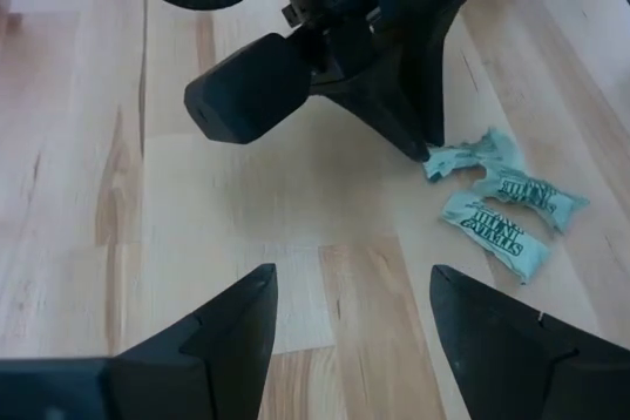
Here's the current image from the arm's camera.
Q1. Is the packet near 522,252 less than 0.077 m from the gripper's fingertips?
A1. No.

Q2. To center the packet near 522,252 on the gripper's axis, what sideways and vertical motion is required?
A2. Right by 0.091 m, then down by 0.028 m.

